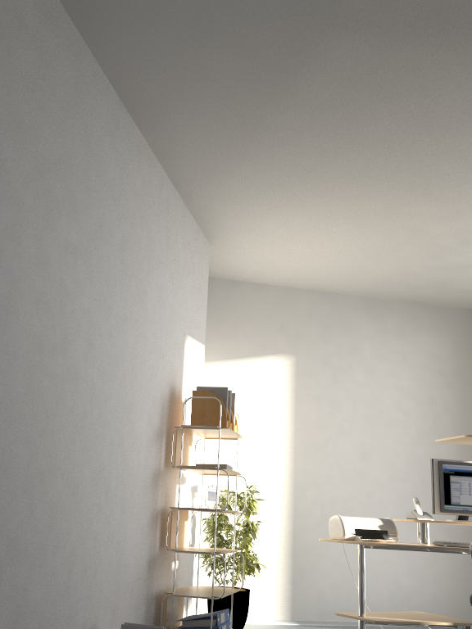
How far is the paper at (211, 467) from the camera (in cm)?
486.8
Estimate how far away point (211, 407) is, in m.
4.763
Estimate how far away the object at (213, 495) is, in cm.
471.9
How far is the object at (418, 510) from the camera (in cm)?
499.7
